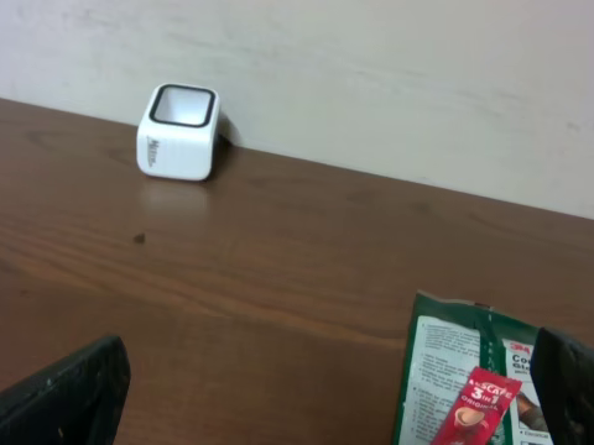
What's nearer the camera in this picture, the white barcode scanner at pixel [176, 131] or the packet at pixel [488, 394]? Should be the packet.
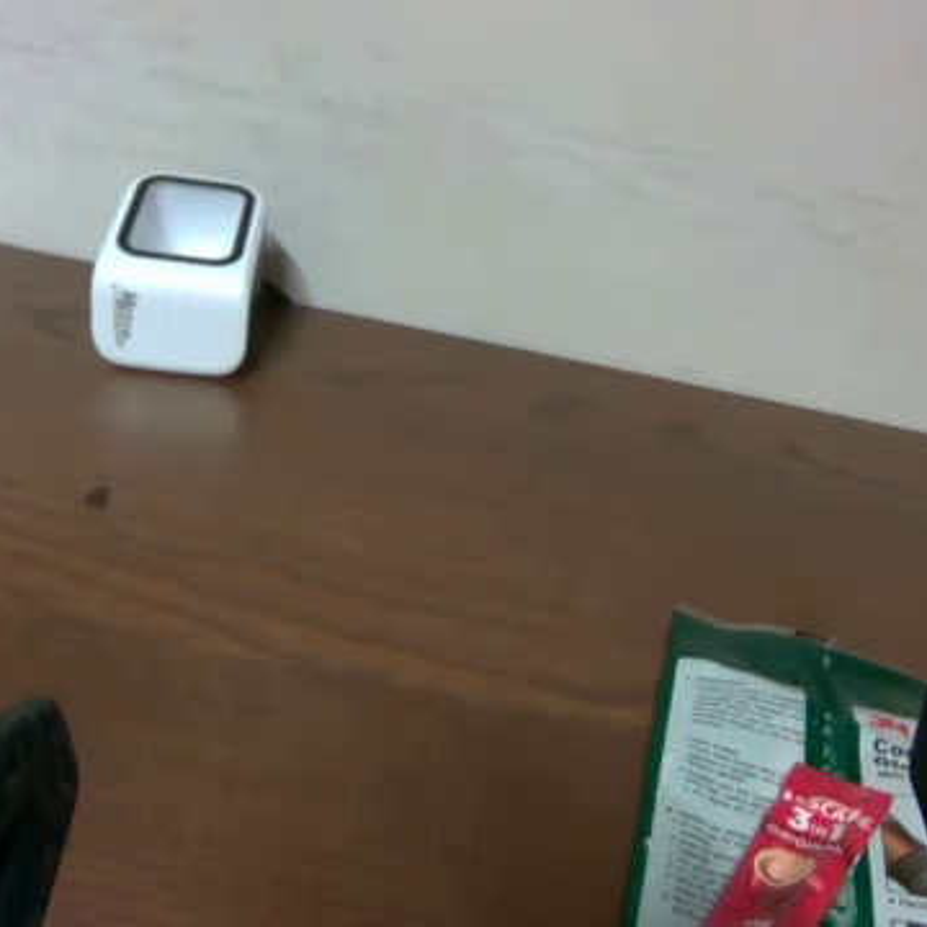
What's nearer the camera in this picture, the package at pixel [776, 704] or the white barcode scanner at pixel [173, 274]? Should be the package.
